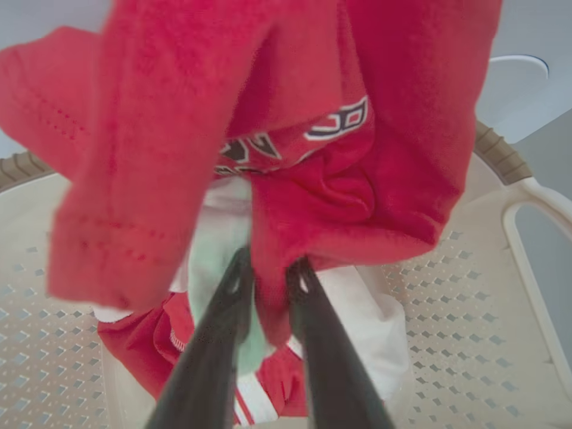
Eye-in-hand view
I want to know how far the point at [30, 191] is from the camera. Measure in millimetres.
Maybe 134 mm.
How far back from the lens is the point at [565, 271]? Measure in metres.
0.295 m.
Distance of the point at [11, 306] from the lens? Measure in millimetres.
Roughly 176 mm from the viewpoint.
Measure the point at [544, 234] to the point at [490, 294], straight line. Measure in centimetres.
About 24.1 cm apart.
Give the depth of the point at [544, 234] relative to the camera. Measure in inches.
11.8 in from the camera.
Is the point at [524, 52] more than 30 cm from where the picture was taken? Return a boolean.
False
